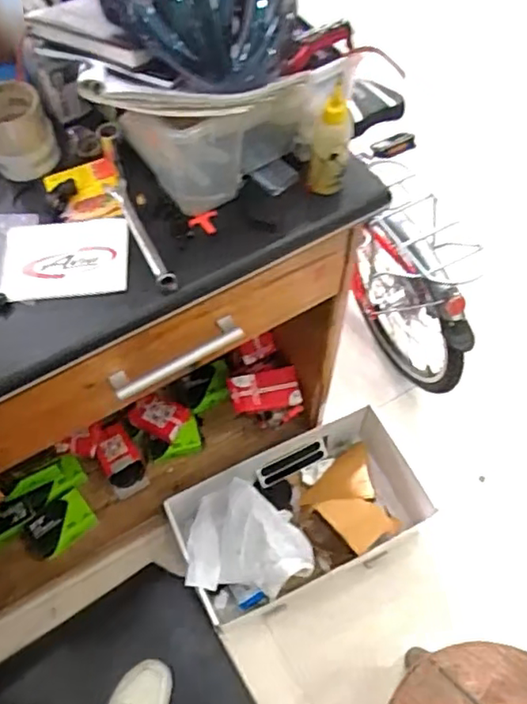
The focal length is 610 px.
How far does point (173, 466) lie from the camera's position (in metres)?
1.389

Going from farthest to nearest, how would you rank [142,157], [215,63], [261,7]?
[142,157]
[261,7]
[215,63]

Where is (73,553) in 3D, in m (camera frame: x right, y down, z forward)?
(-0.419, 0.443, 1.321)

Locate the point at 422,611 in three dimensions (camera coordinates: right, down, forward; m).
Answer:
(0.337, 0.551, 1.319)

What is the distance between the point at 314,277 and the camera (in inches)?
34.53

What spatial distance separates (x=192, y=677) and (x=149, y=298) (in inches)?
39.02

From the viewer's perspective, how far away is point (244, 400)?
1281 millimetres

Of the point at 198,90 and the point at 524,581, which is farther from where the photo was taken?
the point at 524,581

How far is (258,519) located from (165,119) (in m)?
0.810

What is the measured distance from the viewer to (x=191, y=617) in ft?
4.420

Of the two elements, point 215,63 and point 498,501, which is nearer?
point 215,63

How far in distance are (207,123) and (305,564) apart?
2.817ft

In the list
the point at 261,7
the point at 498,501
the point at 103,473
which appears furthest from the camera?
the point at 498,501

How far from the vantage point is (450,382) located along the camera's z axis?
1.437 m

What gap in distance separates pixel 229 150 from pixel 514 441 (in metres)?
1.191

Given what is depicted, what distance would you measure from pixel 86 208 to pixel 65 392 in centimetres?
22.9

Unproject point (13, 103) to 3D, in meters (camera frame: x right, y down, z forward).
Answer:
(-0.309, -0.306, 0.733)

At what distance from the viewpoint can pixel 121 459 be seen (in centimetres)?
134.6

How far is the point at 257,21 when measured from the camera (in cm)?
66.9

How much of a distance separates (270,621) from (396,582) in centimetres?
28.9

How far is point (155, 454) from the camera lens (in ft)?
4.522

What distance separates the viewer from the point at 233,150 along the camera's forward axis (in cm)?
71.4

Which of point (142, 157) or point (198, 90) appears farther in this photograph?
point (142, 157)
